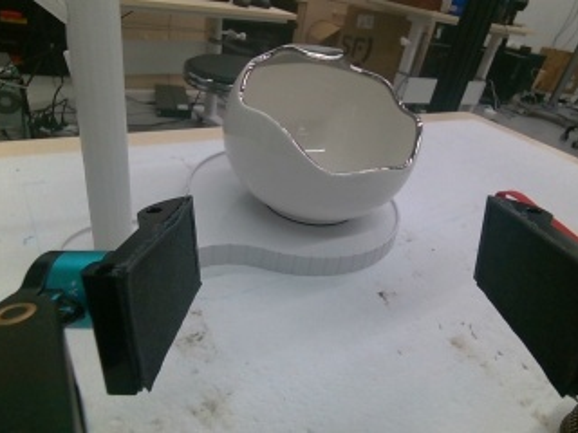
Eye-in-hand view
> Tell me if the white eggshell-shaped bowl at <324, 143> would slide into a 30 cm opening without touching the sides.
yes
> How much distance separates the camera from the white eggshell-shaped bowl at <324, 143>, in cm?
About 32.6 cm.
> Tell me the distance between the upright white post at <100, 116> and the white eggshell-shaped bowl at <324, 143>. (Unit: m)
Roughly 0.187 m.
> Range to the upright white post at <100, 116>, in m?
I'd say 0.175 m.
